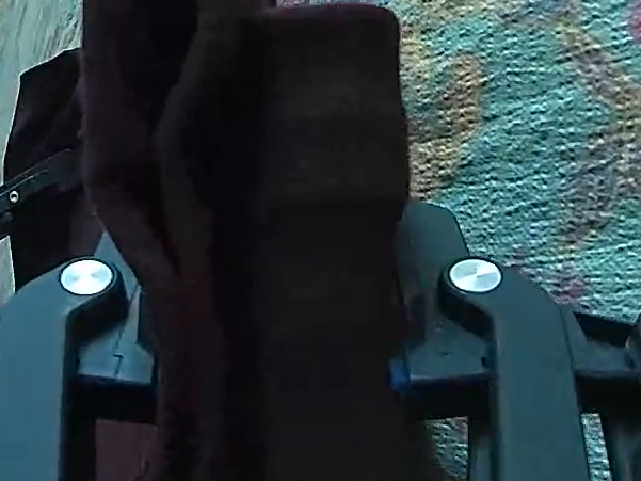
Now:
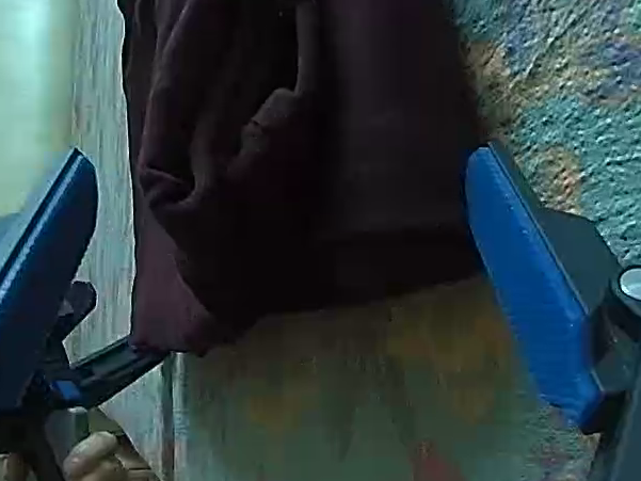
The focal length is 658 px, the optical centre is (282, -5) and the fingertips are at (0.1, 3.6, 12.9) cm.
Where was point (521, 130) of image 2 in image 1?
[438, 38]
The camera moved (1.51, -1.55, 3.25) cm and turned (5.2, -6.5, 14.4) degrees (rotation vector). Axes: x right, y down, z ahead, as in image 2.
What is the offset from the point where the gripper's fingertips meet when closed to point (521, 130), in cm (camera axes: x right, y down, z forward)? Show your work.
Same point in image 1: (438, 38)
Lens distortion: too large to triangulate
Depth by eye ≈ 13.2 cm
Right of the camera ≈ 5.1 cm
Down from the camera ≈ 2.9 cm
Offset = (right, down, depth) − fingertips = (5.1, 2.9, 13.2) − (0.1, 3.6, 12.9) = (5.0, -0.7, 0.3) cm
Would closing now pinch that exact spot? maybe
